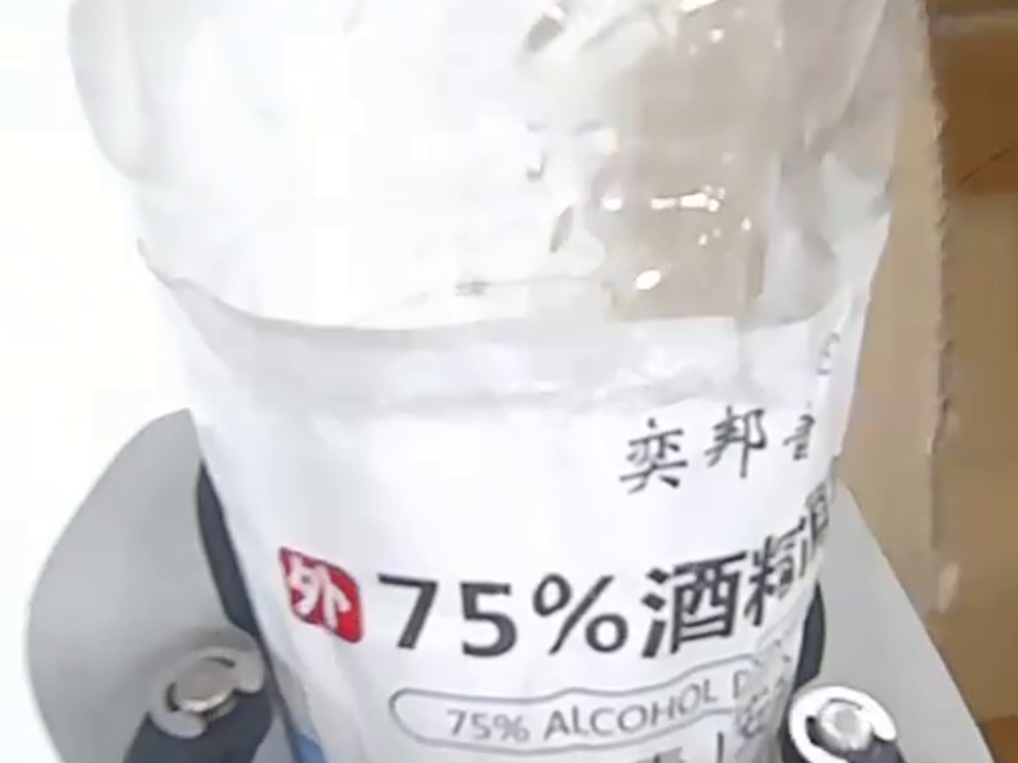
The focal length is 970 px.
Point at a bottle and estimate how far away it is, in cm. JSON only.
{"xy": [486, 47], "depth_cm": 6.3}
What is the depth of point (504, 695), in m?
0.082
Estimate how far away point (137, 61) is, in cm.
6.7
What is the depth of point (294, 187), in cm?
6.7
